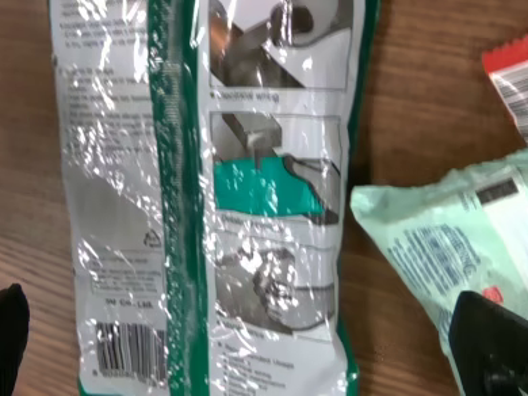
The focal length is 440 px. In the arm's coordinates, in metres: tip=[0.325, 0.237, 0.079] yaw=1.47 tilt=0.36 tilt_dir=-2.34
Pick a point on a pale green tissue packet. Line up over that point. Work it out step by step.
Pale green tissue packet: at (524, 232)
Spot straight below the gripper: (292, 210)
Error right in the image ≈ 0.071 m
Error up in the image ≈ 0.003 m
Image right, in the arm's axes = (cos(yaw), sin(yaw)) = (cos(1.47), sin(1.47)) = (0.101, 0.995)
Image up, in the arm's axes = (-sin(yaw), cos(yaw)) = (-0.995, 0.101)
Move = error right × image right + error up × image up = 0.071 × (0.101, 0.995) + 0.003 × (-0.995, 0.101) = (0.004, 0.071) m
New position = tip + move = (0.325, 0.237) + (0.004, 0.071) = (0.329, 0.308) m
Distance to move = √(0.004² + 0.071²) = 0.071 m
Lined up before the move (within 0.02 m)? 0.071 ≥ 0.02, so no
